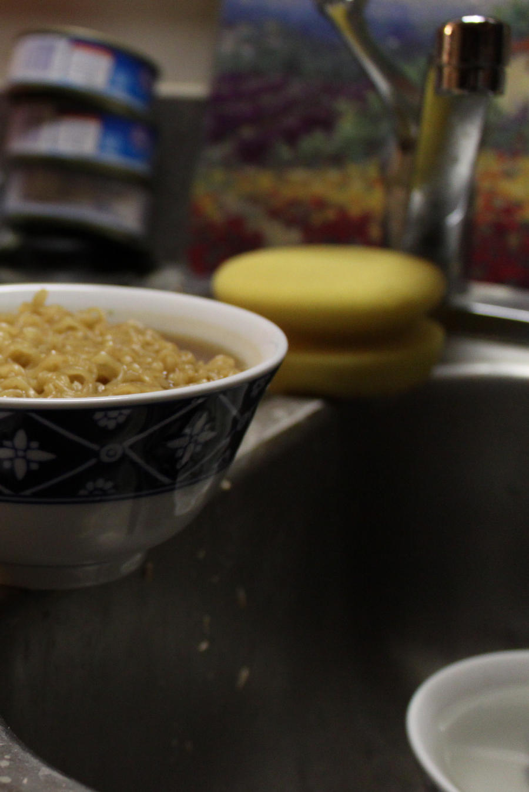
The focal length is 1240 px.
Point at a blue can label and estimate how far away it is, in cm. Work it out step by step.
Position in the image: (83, 69)
Opposite edges: (14, 53), (152, 85)
Span in pixels = √((152 − 14)² + (85 − 53)²) = 142 px
True span ≈ 8.6 cm
Distance = focal length × true span ÷ span in pixels = 1240 × 8.6 ÷ 142 = 75.1 cm
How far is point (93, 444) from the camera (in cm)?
40.6
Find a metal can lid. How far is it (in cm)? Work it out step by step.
Position in the image: (93, 39)
Opposite edges: (20, 31), (158, 66)
Span in pixels = √((158 − 20)² + (66 − 31)²) = 142 px
True span ≈ 8.6 cm
Distance = focal length × true span ÷ span in pixels = 1240 × 8.6 ÷ 142 = 75.1 cm
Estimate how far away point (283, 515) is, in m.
0.558
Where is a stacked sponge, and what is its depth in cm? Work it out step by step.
Position in the image: (342, 314)
Opposite edges: (214, 275), (441, 346)
Span in pixels = √((441 − 214)² + (346 − 275)²) = 238 px
True span ≈ 11.1 cm
Distance = focal length × true span ÷ span in pixels = 1240 × 11.1 ÷ 238 = 57.8 cm
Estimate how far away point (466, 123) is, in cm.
58.4
